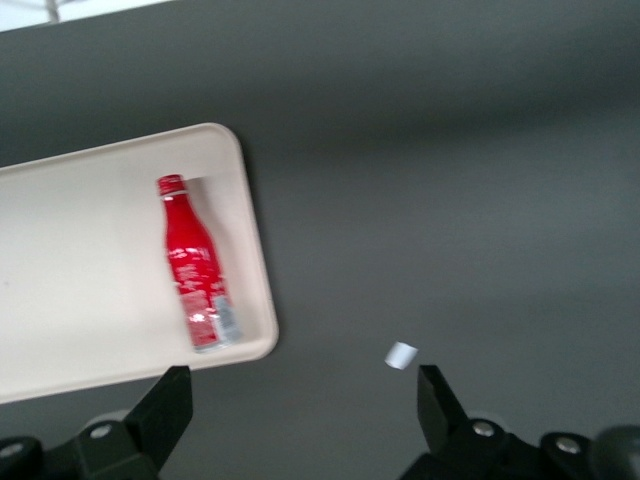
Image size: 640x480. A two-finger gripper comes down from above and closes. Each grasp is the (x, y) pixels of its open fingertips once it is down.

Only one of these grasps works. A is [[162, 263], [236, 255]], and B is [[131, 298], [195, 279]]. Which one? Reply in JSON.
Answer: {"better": "A", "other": "finger_hits_object"}

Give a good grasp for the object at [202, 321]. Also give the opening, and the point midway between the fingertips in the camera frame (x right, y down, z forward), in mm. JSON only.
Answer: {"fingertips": [[164, 278], [243, 270]], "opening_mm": 89, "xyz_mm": [-133, 37, 423]}

